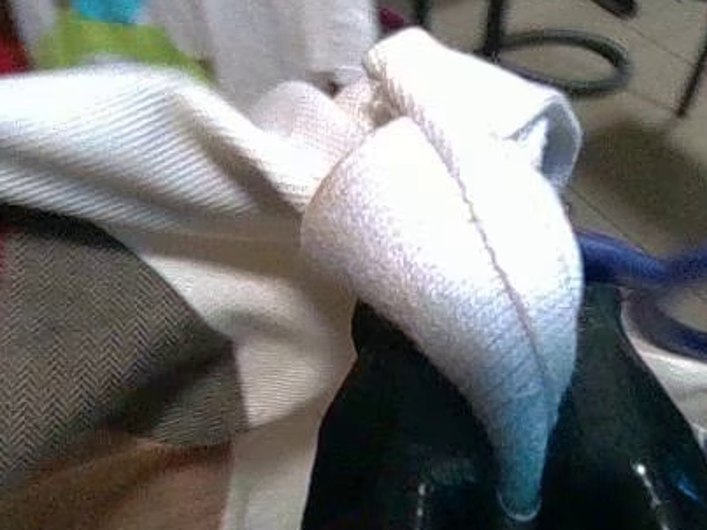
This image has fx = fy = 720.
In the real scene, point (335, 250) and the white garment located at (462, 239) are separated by 0.5 in, point to point.
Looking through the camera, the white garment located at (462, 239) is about 2.4 in away.
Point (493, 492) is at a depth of 2.4 in.
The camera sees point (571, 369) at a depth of 2.4 in.
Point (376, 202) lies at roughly 2.6 in from the camera.
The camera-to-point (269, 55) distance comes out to 25.9 in.
